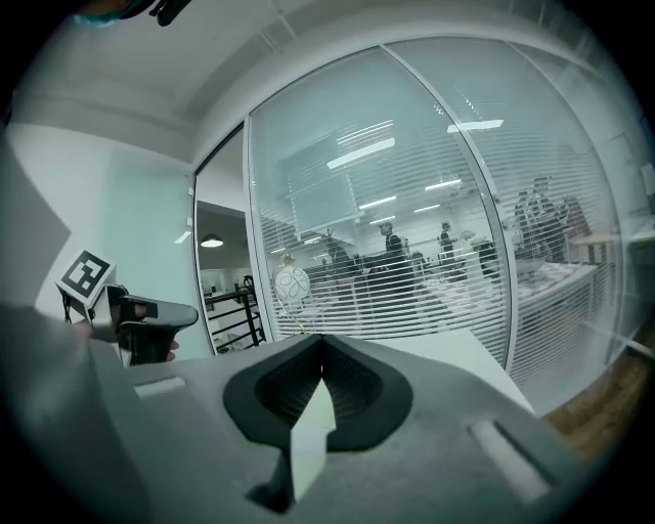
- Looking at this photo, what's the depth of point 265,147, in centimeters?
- 77.0 cm
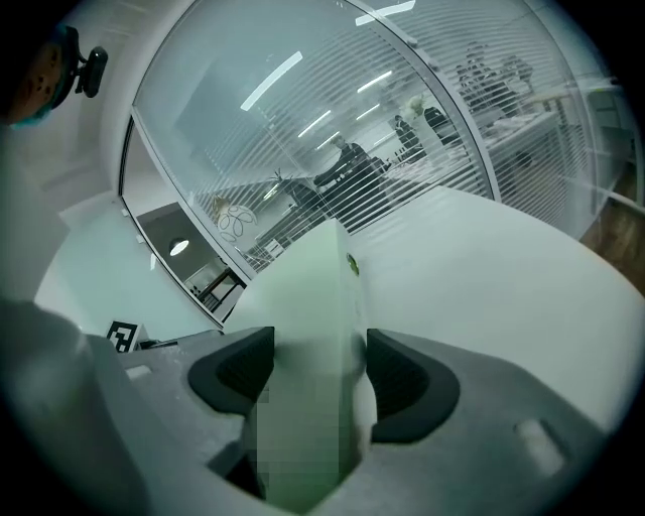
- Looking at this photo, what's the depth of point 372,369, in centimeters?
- 7.5 cm
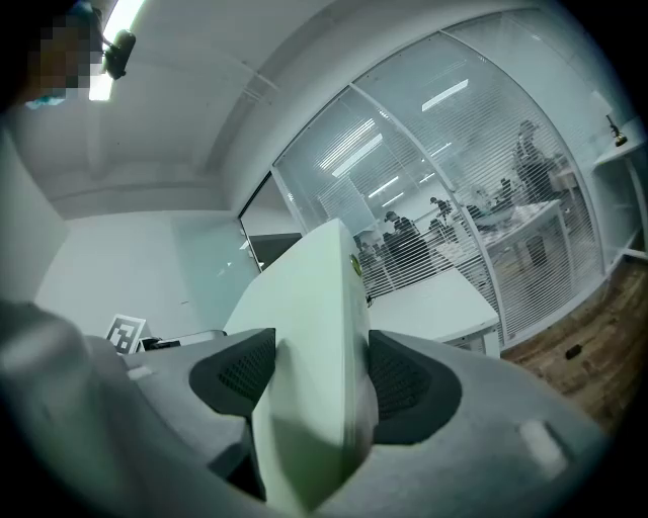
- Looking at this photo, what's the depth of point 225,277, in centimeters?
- 151.7 cm
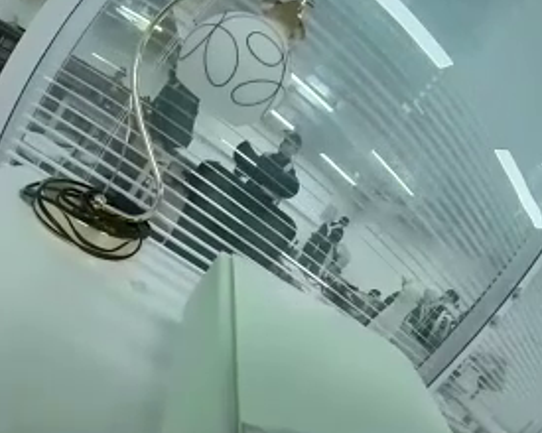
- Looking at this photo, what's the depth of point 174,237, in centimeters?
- 46.9 cm
